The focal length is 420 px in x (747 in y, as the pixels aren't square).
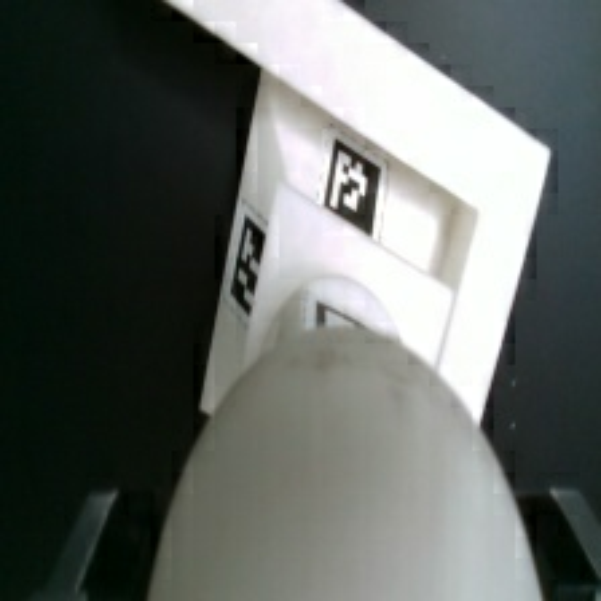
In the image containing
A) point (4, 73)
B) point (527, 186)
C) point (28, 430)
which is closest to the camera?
point (527, 186)

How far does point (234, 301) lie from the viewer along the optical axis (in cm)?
17.7

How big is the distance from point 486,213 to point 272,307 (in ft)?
0.278

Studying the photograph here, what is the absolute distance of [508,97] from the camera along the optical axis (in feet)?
0.587

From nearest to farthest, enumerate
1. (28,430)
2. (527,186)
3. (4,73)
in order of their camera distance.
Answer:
(527,186), (4,73), (28,430)

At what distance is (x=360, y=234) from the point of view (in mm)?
124

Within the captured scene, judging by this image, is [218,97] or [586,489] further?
[586,489]

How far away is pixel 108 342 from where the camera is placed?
0.192 meters

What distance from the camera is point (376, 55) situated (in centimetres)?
14.7

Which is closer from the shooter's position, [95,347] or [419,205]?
[419,205]

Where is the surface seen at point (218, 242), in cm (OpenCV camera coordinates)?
(-3.8, -1.3, 18.6)

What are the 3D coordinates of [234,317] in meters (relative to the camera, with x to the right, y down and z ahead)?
(-0.029, 0.005, 0.177)

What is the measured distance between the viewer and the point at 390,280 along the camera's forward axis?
125 mm

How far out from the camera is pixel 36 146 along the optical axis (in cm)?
18.0

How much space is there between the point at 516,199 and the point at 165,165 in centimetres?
14.0

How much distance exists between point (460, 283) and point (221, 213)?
0.100 metres

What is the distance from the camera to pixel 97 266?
18.7 centimetres

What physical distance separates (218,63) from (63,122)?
0.067 meters

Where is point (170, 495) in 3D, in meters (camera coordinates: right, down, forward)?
(-0.064, 0.053, 0.202)

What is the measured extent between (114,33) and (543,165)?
0.169 meters

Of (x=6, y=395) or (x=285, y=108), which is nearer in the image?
(x=285, y=108)

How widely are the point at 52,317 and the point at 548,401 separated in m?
0.227

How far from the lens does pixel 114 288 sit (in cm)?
18.8
